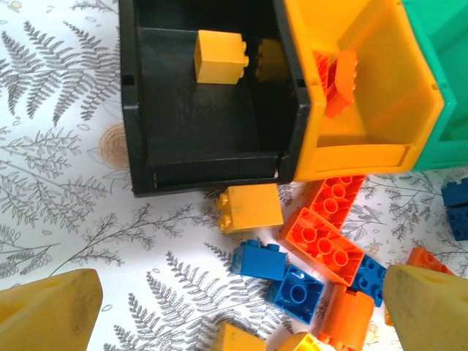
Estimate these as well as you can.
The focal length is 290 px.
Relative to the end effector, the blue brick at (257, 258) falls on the right.
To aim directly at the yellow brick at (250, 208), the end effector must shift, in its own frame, down.
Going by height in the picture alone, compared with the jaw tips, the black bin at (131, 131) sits higher.
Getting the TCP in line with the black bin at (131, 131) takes 0.064 m to the left and 0.022 m up.
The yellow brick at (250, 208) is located 0.115 m from the end effector's fingertips.
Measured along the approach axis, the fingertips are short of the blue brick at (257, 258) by 0.084 m.
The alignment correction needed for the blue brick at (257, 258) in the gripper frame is 0.013 m to the right and 0.066 m down.
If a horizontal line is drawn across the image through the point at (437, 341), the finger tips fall above it.
